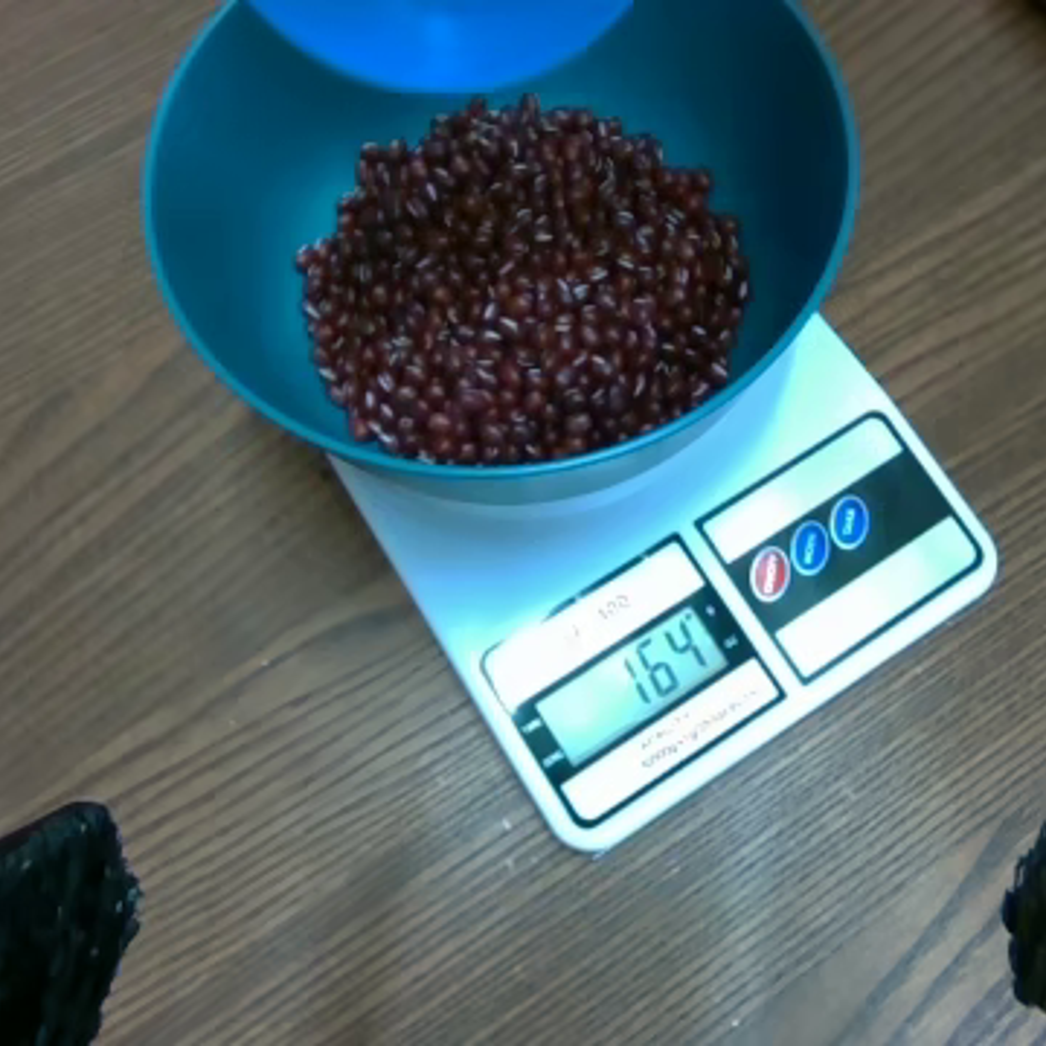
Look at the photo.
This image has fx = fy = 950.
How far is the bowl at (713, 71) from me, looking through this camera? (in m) Maybe 0.264 m.
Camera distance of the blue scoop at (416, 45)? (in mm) I'd say 270 mm.
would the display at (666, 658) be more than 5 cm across Nope
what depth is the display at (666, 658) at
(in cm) Estimated at 26.6 cm.
